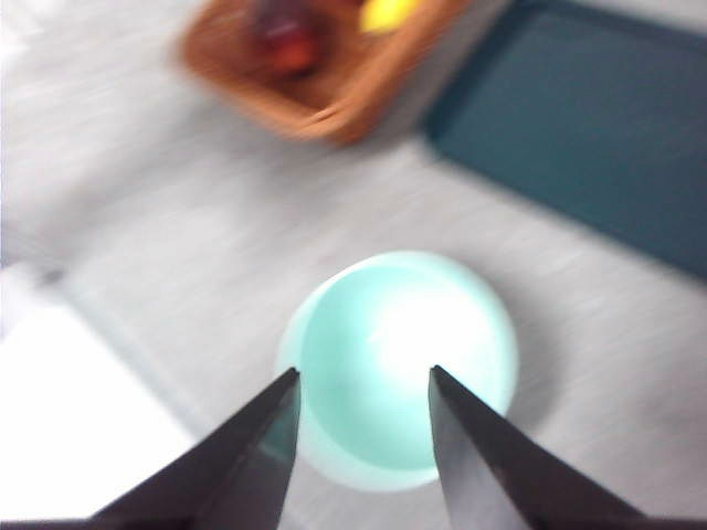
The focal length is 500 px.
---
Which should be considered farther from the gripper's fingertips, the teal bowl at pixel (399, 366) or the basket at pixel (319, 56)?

the basket

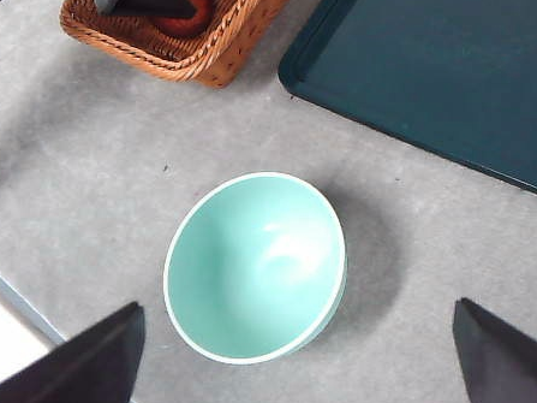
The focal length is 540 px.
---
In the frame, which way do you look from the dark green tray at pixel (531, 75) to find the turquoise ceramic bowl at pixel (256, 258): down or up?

down

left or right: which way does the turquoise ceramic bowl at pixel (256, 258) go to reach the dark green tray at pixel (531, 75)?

right

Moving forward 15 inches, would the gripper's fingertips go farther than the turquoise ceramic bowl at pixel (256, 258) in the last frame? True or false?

true

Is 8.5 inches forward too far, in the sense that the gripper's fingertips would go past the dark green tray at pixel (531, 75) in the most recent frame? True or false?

false

